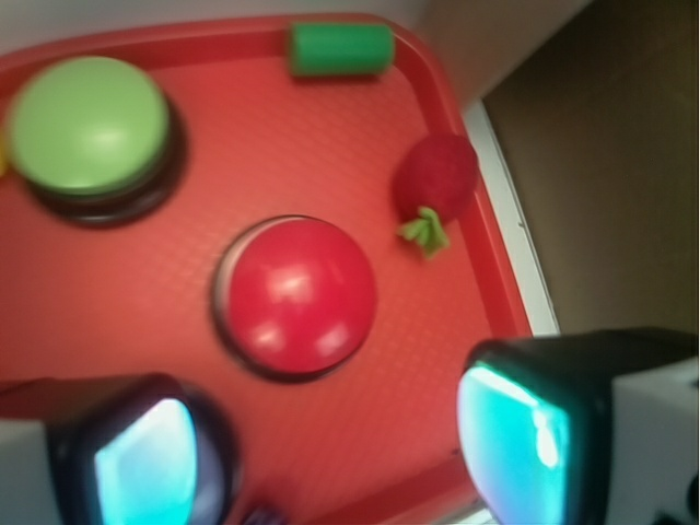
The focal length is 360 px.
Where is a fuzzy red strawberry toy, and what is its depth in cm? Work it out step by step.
Location: (435, 177)
Edge pixels: (408, 240), (457, 134)
Span in pixels = √((457 - 408)² + (240 - 134)²) = 117 px
Real span ≈ 6.5 cm
Distance = focal length · real span / span in pixels = 360 · 6.5 / 117 = 20.0 cm
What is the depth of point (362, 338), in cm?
17.8
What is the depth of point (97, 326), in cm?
17.3
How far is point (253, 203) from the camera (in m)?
0.203
